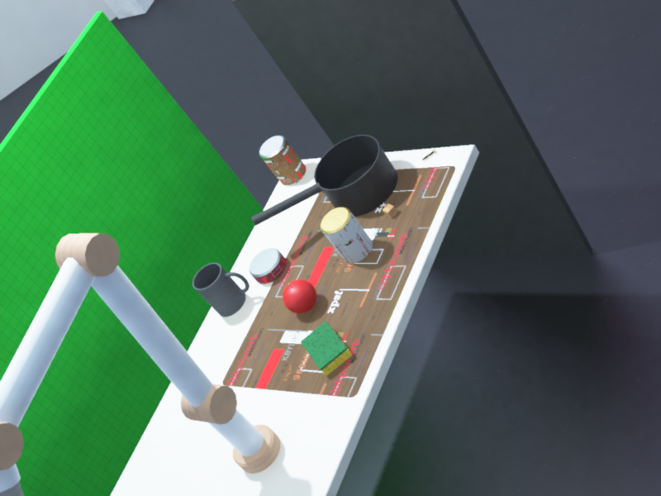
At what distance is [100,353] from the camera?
2518 millimetres

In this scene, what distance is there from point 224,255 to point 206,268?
1.408 ft

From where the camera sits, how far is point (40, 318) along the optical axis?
169.2 centimetres

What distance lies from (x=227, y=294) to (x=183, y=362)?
0.507 m

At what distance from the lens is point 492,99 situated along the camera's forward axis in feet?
8.188

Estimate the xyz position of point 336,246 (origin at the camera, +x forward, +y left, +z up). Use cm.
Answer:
(229.4, -1.3, 0.3)

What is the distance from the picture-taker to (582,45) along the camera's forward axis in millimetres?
3430

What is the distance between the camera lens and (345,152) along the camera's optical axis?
2.501 m

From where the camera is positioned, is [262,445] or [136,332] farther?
[262,445]

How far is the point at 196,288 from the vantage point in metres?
2.386

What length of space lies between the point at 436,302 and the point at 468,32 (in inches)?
35.89

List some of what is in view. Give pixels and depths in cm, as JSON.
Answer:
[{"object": "mug", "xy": [221, 288], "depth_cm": 238.0}]

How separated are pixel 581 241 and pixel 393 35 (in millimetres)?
779

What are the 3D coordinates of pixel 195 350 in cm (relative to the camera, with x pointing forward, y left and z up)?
(241.3, 30.6, -23.1)

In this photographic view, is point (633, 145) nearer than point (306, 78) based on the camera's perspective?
No

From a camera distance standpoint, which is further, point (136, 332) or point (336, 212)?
point (336, 212)

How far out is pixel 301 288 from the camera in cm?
226.2

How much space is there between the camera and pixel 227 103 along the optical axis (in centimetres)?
436.3
